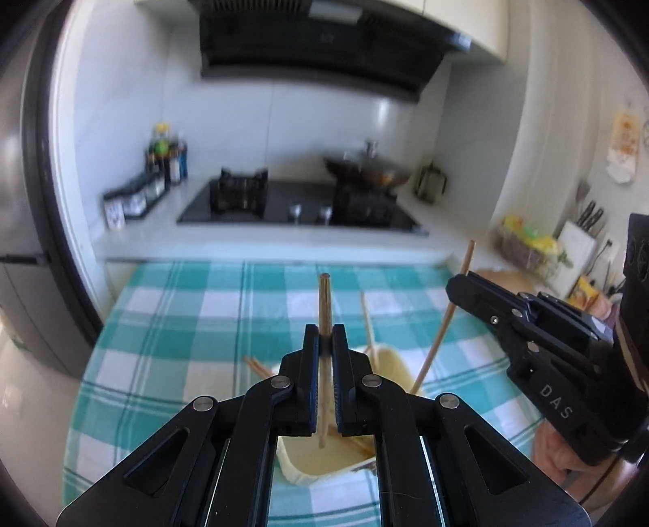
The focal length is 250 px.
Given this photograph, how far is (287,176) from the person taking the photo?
104.9 centimetres

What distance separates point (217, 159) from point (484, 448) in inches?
45.26

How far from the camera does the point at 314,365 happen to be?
3.35 inches

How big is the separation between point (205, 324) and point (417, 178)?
3.714 feet

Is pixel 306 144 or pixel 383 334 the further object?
pixel 306 144

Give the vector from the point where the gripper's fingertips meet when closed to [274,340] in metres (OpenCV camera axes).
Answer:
(-0.083, 0.092, 0.292)

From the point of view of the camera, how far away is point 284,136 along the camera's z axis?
37.20 inches

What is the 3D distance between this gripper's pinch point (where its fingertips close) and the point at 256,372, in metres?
0.283

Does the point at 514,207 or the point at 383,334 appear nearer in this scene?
the point at 383,334

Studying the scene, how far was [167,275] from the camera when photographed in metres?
0.501

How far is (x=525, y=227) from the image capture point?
659 millimetres

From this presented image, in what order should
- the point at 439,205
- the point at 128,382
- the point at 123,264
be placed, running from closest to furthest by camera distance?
the point at 128,382
the point at 123,264
the point at 439,205

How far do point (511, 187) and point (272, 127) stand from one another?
3.163 ft

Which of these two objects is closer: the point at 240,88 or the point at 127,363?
the point at 127,363

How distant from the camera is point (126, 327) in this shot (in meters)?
0.364

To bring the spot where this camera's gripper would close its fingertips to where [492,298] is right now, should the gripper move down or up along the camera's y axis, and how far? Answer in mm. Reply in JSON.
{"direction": "up", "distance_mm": 19}

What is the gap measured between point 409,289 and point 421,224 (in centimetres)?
32.6

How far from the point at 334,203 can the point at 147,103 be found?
0.825 meters

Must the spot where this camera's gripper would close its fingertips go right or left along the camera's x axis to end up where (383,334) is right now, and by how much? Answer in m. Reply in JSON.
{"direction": "right", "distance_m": 0.121}

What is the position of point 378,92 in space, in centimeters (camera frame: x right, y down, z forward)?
(22.6, -70.0, 80.1)

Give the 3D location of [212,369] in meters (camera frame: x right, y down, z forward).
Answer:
(-0.175, 0.161, 0.350)

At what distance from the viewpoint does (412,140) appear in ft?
3.343

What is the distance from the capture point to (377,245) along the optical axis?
0.640 m

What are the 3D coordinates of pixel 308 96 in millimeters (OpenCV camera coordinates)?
(-56, -709, 856)

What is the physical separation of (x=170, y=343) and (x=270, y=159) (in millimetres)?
869

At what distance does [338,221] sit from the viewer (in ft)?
2.377

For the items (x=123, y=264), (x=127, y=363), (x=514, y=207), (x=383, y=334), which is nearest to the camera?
(x=127, y=363)
